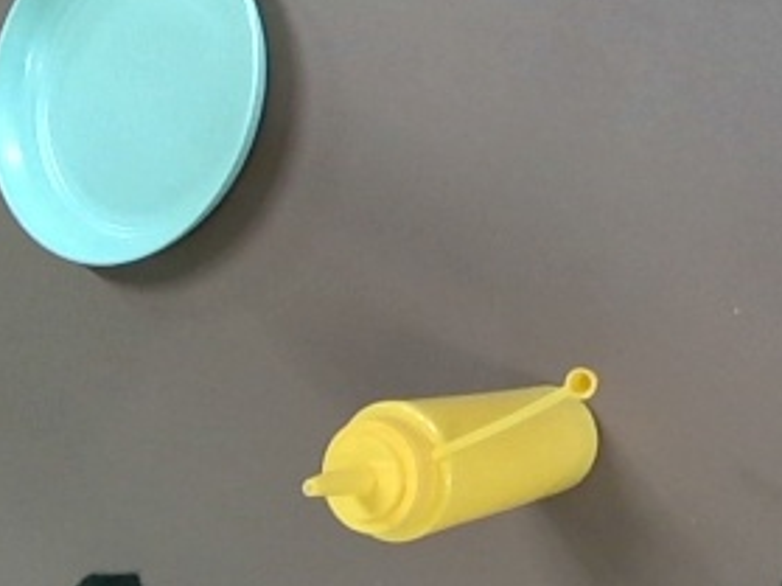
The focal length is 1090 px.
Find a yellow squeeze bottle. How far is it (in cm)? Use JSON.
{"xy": [413, 469], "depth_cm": 35.4}
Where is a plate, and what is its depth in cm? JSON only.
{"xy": [127, 79], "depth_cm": 61.5}
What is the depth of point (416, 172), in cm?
53.7
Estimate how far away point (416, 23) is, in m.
0.546
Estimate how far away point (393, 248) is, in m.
0.538
